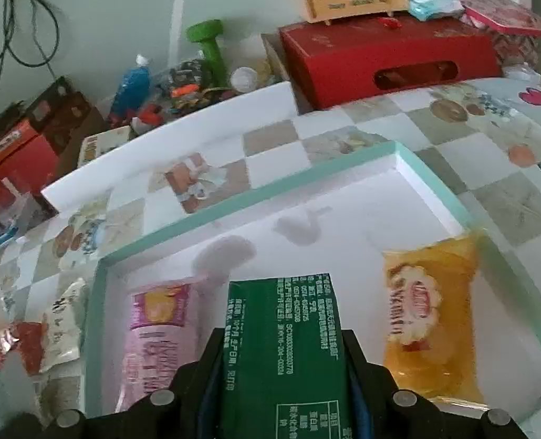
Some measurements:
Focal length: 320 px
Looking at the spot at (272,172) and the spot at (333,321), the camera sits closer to the spot at (333,321).
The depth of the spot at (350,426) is 7.1cm.
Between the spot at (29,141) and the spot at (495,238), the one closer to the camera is the spot at (495,238).
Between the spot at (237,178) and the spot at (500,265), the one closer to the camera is the spot at (500,265).
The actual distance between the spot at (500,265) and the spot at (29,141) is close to 69.0cm.
